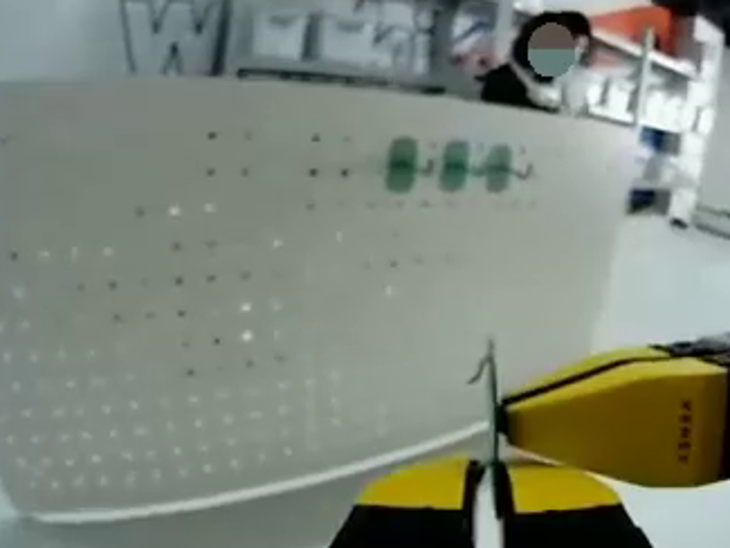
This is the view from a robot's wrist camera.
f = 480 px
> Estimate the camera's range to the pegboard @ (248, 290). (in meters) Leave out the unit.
0.361
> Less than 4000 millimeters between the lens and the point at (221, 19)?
Yes
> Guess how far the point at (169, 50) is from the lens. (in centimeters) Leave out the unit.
231.4
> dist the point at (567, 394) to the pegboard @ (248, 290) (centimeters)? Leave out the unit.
30.0
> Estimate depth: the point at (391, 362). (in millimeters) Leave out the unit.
447
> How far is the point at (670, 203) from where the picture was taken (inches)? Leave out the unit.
143.8
